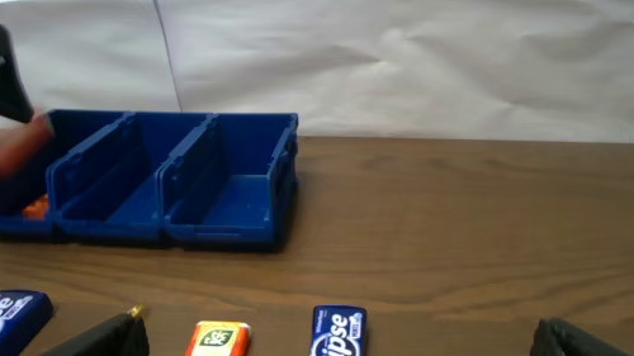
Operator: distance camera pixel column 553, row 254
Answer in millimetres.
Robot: 375 millimeters
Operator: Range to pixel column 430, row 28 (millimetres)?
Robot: 525 millimeters
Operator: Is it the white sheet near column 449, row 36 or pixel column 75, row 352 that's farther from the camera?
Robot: the white sheet near column 449, row 36
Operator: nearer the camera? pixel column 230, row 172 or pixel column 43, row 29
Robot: pixel column 230, row 172
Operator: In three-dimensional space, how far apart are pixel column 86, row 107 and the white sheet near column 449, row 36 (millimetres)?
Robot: 536 millimeters
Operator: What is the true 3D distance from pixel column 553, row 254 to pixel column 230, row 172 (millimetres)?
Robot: 364 millimeters
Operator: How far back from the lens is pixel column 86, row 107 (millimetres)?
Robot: 651 millimeters
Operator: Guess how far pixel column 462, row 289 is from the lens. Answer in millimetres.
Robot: 338 millimeters
